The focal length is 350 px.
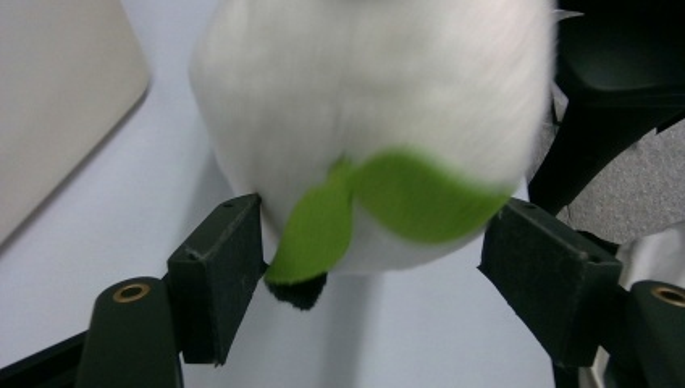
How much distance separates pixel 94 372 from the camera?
4.8 cm

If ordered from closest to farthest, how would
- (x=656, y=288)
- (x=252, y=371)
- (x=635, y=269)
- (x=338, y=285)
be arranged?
(x=656, y=288) → (x=252, y=371) → (x=338, y=285) → (x=635, y=269)

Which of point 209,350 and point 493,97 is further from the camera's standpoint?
point 493,97

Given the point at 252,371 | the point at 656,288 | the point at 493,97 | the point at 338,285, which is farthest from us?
the point at 338,285

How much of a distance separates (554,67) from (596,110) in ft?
0.273

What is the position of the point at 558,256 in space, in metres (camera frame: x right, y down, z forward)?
(0.045, 0.013, 0.073)

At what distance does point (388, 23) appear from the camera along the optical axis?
3.68 inches

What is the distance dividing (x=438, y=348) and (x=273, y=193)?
14.1cm

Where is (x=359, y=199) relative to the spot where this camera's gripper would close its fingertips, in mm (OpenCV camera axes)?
(-5, -6, -20)

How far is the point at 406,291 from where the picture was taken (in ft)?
0.670

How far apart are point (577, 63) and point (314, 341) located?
0.281 m

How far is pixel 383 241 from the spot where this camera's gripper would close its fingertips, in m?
0.027

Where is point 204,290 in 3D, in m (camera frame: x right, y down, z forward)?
(-0.027, 0.019, 0.068)

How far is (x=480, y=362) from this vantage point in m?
0.189

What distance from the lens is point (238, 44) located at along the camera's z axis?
0.346 ft

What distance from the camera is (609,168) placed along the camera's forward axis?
3.735 ft

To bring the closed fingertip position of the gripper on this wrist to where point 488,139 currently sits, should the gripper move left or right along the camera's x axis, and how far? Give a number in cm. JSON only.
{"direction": "right", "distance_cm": 2.7}

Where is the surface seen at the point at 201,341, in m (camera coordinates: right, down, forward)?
(-0.029, 0.030, 0.071)

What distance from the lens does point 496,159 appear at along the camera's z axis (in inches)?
3.06

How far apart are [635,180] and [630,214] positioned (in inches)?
5.47

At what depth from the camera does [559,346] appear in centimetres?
7.4

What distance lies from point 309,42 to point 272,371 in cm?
15.8

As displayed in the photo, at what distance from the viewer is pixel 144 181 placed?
0.738 feet

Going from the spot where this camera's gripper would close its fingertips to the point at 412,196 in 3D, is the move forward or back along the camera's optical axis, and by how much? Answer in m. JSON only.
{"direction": "back", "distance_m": 0.021}

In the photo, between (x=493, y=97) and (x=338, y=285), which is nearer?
(x=493, y=97)
